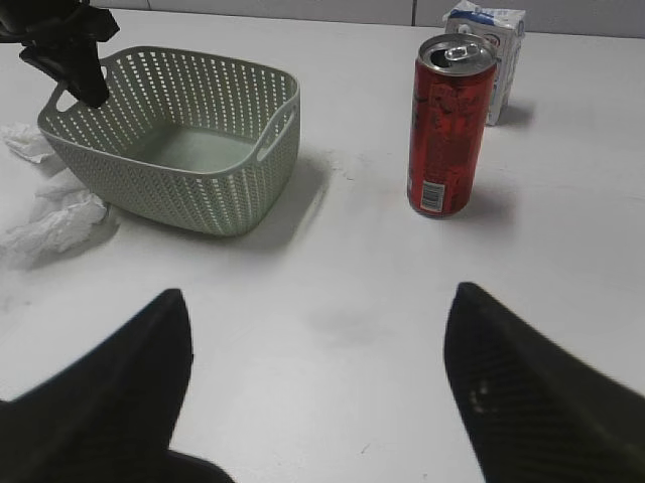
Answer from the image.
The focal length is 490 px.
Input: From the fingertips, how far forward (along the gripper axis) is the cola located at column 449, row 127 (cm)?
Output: About 24.9 centimeters.
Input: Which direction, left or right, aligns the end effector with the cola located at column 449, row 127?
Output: Right.
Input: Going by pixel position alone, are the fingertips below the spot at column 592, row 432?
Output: Nope.
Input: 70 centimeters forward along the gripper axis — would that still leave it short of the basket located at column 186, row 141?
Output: Nope.
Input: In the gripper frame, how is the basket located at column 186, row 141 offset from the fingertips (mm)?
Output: Left 132 millimeters, down 64 millimeters, forward 414 millimeters.
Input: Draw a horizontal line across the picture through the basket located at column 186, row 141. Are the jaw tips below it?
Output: Yep.
